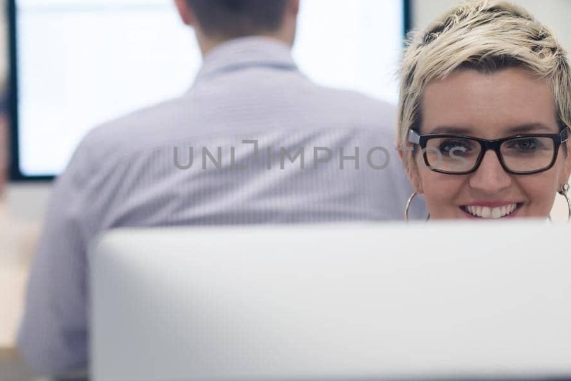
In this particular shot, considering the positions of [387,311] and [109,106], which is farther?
[109,106]

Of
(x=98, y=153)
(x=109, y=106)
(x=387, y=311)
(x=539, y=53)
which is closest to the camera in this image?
(x=387, y=311)

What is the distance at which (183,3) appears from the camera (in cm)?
184

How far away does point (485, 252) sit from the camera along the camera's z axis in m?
0.73

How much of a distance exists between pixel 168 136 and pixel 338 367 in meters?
0.92

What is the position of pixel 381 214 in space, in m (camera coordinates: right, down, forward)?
(0.12, 0.03, 1.62)

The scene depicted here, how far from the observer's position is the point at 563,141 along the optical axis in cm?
127

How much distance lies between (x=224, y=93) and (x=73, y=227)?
0.25 meters

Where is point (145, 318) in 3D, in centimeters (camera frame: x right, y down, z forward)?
(-8, 7, 71)

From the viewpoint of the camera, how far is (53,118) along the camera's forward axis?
2.06 m

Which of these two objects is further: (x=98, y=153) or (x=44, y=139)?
(x=44, y=139)

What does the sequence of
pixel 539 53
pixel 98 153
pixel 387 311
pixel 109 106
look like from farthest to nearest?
pixel 109 106 → pixel 98 153 → pixel 539 53 → pixel 387 311

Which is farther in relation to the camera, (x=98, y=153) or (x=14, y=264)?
(x=14, y=264)

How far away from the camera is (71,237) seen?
1622 mm

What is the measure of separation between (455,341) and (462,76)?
571 mm

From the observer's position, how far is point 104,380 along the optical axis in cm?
70

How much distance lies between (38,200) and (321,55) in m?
0.50

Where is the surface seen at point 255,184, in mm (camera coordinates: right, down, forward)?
(-37, -7, 1589)

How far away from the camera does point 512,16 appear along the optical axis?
1.24 metres

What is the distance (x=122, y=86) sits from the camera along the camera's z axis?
205 cm

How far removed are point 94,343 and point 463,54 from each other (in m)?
0.61

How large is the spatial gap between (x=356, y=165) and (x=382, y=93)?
483 millimetres

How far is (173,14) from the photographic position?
2.02m
